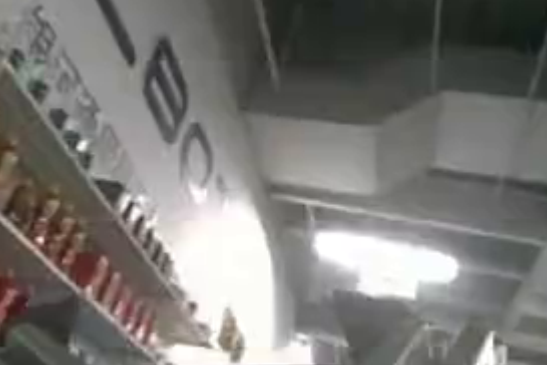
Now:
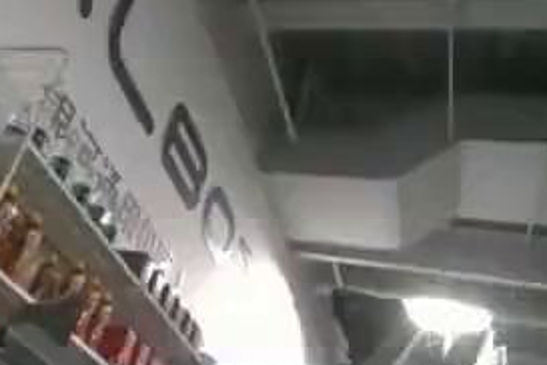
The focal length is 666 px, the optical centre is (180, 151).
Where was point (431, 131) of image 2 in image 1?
[414, 80]
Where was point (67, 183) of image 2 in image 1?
[44, 108]
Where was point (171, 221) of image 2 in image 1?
[148, 154]
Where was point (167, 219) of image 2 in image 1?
[145, 151]
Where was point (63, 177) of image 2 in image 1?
[40, 102]
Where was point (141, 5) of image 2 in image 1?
out of view
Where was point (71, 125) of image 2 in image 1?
[51, 50]
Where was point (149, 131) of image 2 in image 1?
[130, 62]
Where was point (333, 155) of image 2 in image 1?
[314, 98]
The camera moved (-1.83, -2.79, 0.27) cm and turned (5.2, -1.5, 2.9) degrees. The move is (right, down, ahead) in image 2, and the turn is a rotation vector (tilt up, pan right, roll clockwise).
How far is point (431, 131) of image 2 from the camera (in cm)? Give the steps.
In image 1: (414, 80)
Lens distortion: small
Without the rotation = (414, 80) rotated by (-5.2, 1.5, -2.9) degrees = (430, 128)
Disparity in y = 128 - 131 = -3 px, too small to triangulate
Estimated depth ≈ 489.9 cm
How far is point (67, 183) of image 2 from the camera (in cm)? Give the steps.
In image 1: (44, 108)
Lens distortion: small
Without the rotation = (44, 108) rotated by (-5.2, 1.5, -2.9) degrees = (62, 175)
Disparity in y = 175 - 183 = -8 px, too small to triangulate
Estimated depth ≈ 191.3 cm
